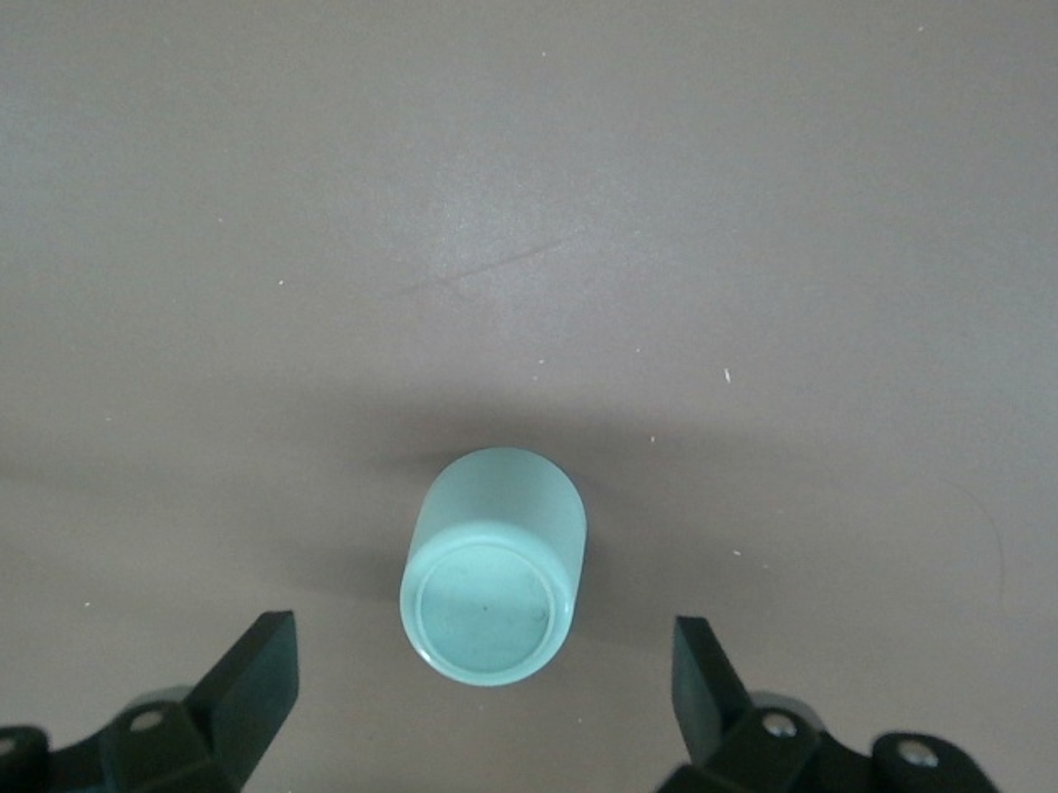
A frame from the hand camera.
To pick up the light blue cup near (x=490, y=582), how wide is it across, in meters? Around 0.055 m.
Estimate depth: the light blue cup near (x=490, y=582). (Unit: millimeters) Around 202 mm.
